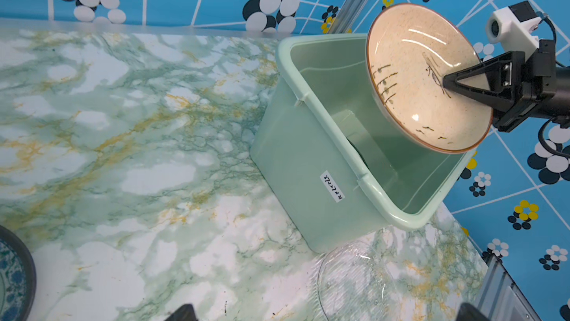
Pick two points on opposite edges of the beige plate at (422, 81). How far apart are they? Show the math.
Physical size ≈ 17.2 cm
Opposite edges: (405, 4), (448, 153)
Size in pixels = √((448 − 405)² + (153 − 4)²) = 155 px
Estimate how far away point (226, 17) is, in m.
0.56
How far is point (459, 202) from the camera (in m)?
0.71
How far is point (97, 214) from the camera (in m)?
0.29
